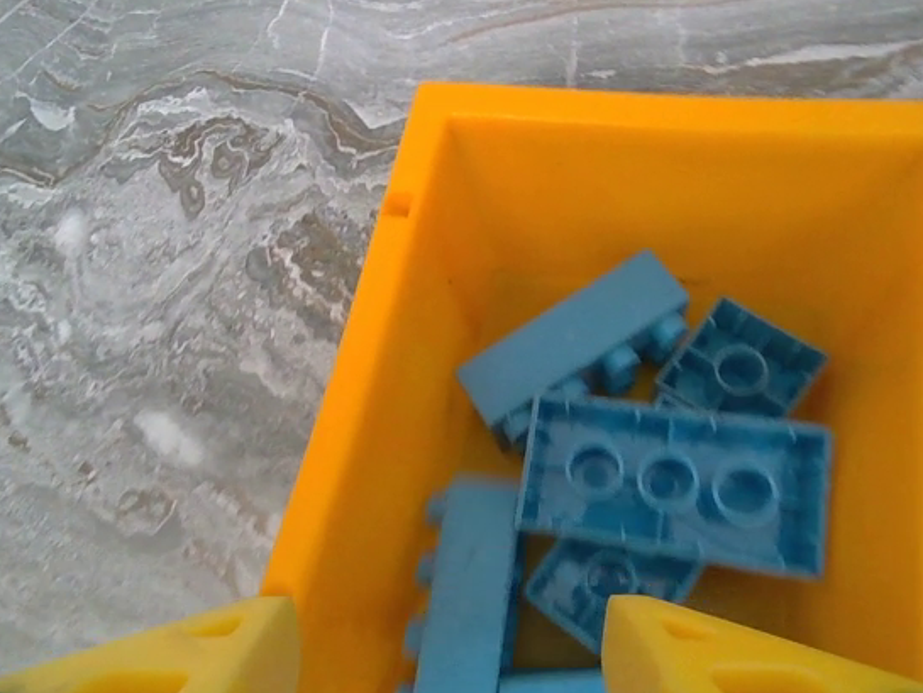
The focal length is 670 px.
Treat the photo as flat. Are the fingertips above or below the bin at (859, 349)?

The fingertips appear below the bin at (859, 349) in the photo.

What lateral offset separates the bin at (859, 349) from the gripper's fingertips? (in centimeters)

That's 9.4 cm right.

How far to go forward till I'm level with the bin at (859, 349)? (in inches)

2.8 in in the pointing direction.

